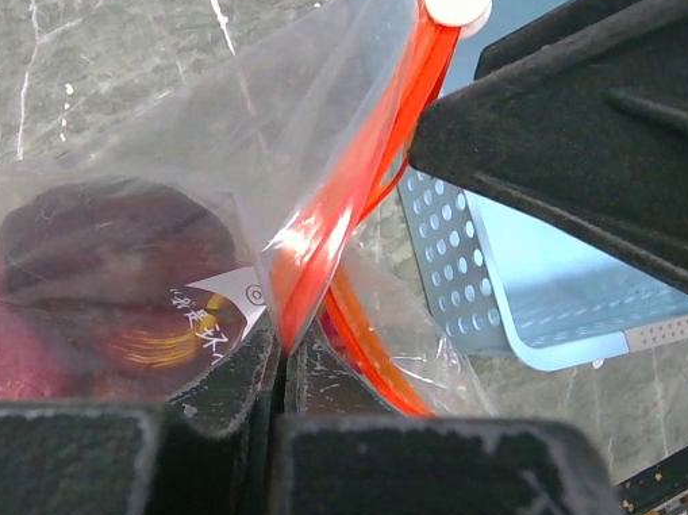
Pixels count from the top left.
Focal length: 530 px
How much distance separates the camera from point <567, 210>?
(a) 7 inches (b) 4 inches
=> b
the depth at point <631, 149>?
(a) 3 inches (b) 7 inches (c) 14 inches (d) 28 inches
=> a
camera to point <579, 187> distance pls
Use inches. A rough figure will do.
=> 4 inches
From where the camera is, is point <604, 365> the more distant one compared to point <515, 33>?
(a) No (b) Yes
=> b
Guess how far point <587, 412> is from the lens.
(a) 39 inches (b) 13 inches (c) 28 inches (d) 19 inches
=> b
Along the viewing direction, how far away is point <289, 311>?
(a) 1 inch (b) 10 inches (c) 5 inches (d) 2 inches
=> c
